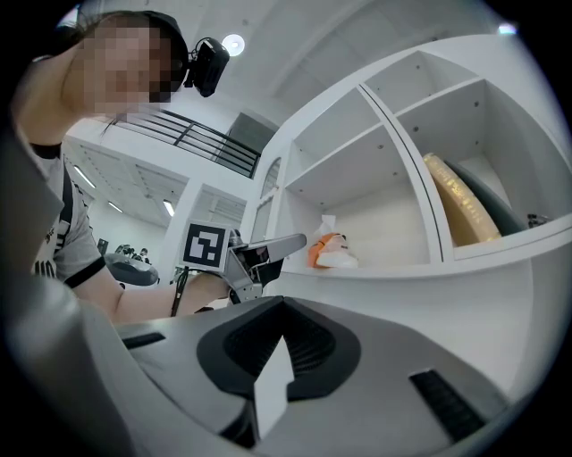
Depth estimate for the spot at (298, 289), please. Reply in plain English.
The image puts the spot at (298, 289) at a depth of 0.44 metres.
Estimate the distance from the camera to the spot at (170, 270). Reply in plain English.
The depth at the spot at (170, 270) is 1.29 metres.
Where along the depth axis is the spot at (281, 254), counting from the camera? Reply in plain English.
From the lens, the spot at (281, 254) is about 0.21 metres away.
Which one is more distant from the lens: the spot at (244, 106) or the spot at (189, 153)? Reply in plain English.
Of the spot at (244, 106) and the spot at (189, 153), the one with the larger depth is the spot at (244, 106).
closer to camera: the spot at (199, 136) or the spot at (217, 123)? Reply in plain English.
Comparing the spot at (199, 136) with the spot at (217, 123), the nearer to the camera is the spot at (199, 136).
